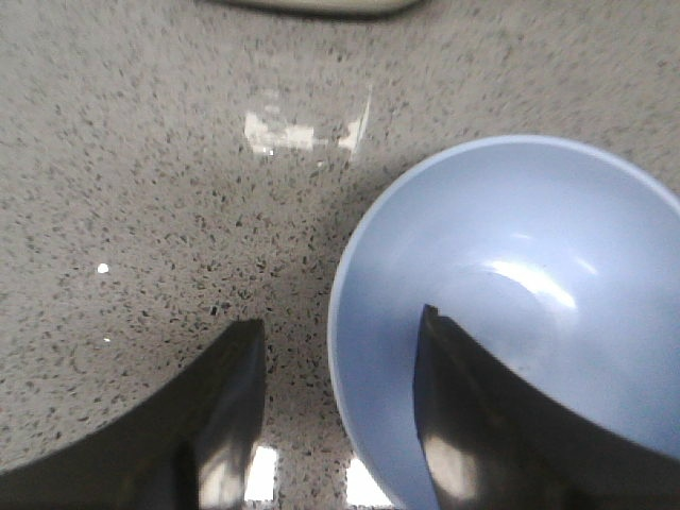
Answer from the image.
[request] I'd like to know the distance between point <613, 181> and point <568, 427>. In millimetres, please.
[reply] 135 millimeters.
[request] I'd like to know the distance between point <166, 396> and point <650, 423>. In millimetres, please.
[reply] 179 millimeters.
[request] I'd like to know the distance between point <243, 443> and point <356, 290>. In millimetres, please.
[reply] 86 millimeters.
[request] how much behind point <243, 443> is point <284, 205>
In millimetres, please.
[reply] 127 millimeters.
[request] Quick one: depth of point <568, 427>? In millimetres, please.
[reply] 73 millimeters.
[request] Depth comparison between point <166, 396> and point <650, 423>: which is farther?
[reply] Point <650, 423>.
[request] depth of point <356, 290>
In millimetres, please.
[reply] 178 millimeters.
[request] What is the distance between the camera and point <613, 181>? In millimetres, please.
[reply] 184 millimeters.
